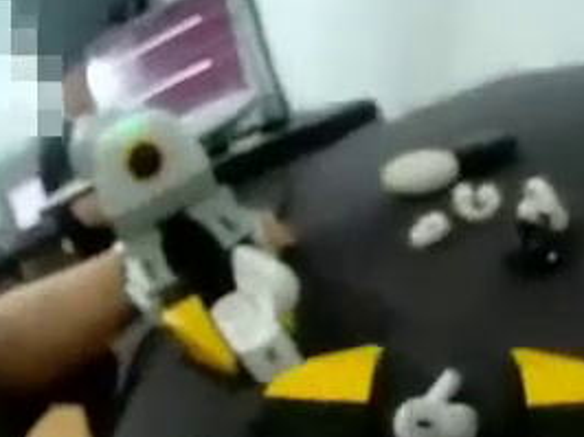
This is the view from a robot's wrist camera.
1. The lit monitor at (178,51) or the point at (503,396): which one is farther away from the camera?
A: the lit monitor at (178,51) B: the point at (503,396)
A: the lit monitor at (178,51)
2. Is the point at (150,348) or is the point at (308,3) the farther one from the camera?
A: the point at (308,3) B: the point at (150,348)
A: the point at (308,3)
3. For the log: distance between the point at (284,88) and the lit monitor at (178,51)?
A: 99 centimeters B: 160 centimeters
B: 160 centimeters
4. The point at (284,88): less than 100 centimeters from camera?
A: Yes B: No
B: No
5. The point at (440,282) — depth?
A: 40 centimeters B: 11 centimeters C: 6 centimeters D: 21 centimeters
D: 21 centimeters
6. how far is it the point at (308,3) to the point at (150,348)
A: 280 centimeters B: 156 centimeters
B: 156 centimeters
